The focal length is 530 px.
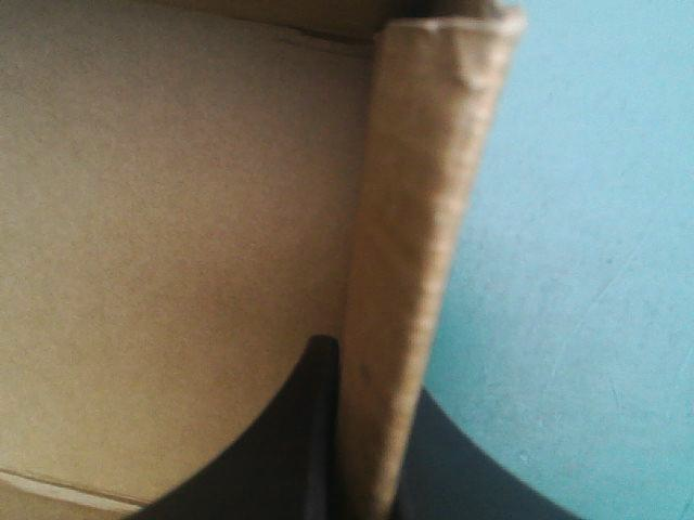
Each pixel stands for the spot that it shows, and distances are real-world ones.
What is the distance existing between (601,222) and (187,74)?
183mm

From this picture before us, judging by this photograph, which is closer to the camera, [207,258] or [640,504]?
[207,258]

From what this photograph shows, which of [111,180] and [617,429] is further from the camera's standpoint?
[617,429]

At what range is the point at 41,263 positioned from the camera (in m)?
0.165

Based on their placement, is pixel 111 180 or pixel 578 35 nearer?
pixel 111 180

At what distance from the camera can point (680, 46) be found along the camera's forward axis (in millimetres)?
241

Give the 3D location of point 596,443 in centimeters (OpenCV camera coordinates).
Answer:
(10.7, 8.9, 23.0)

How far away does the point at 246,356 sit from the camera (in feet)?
0.560

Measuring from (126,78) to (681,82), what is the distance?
0.229 meters

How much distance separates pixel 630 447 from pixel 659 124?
0.462 feet

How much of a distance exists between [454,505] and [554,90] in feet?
0.729

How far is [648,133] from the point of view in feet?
0.782

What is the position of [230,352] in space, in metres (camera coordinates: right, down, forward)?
(-0.037, 0.037, 0.170)

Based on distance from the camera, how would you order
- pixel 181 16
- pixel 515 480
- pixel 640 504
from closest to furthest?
pixel 515 480 < pixel 181 16 < pixel 640 504

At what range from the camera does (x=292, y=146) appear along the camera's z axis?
0.159 metres

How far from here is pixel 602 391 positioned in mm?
232

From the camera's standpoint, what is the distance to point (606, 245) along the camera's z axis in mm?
236

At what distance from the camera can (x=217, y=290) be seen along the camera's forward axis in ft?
0.545

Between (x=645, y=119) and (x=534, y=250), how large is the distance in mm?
76

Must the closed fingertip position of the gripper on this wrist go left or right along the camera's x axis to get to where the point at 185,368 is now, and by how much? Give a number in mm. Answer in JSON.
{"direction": "left", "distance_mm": 52}

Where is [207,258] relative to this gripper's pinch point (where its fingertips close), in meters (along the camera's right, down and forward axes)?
(-0.044, -0.025, 0.042)

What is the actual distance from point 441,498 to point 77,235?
139mm

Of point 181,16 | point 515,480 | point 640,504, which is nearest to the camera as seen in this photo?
point 515,480

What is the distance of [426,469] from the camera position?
7.1 centimetres

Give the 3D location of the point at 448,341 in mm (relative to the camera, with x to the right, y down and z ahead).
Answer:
(46, 48, 241)

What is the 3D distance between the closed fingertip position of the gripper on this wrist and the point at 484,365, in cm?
13.3

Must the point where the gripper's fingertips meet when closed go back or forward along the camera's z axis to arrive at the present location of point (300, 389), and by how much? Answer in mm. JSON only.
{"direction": "back", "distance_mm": 29}
